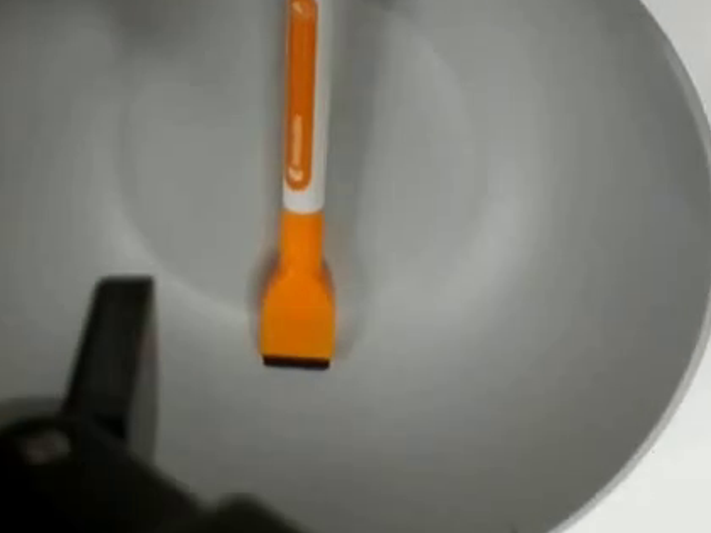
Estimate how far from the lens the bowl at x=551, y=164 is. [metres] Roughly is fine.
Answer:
about 0.30 m
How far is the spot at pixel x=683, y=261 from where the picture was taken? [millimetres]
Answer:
about 262 mm
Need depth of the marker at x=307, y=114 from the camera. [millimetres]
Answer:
about 282 mm
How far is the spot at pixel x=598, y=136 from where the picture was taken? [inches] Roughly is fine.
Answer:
about 11 in
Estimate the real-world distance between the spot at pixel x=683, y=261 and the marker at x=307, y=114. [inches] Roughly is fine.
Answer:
about 3 in
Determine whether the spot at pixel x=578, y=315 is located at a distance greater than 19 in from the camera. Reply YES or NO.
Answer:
NO
